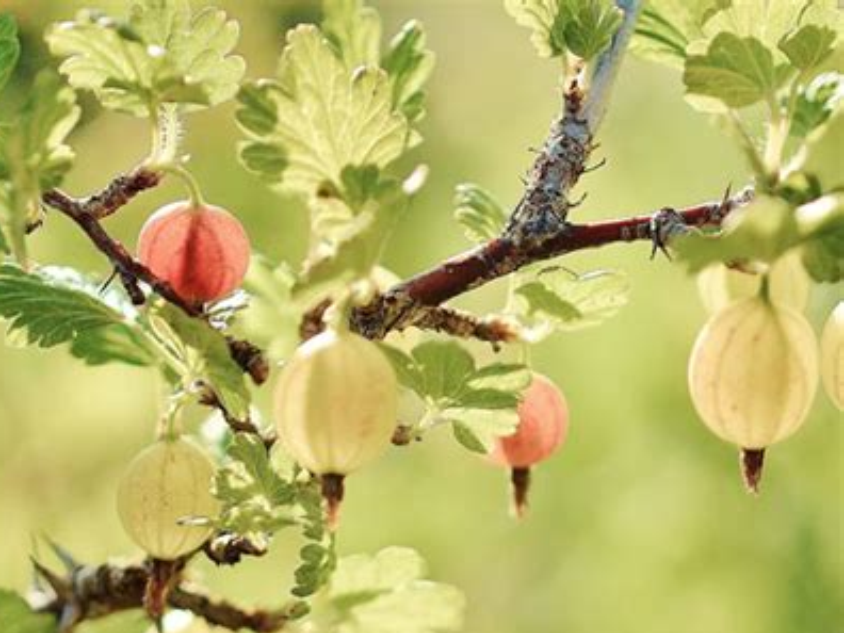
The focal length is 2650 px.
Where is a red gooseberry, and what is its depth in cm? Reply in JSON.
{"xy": [533, 435], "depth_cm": 42.1}
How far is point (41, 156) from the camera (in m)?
0.35
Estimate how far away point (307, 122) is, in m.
0.36
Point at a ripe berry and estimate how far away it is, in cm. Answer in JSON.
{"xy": [335, 408], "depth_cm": 34.9}
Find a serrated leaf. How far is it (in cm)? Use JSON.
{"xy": [65, 316], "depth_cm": 39.8}
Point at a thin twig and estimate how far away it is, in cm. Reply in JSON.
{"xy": [514, 258], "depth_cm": 38.2}
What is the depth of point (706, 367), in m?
0.36
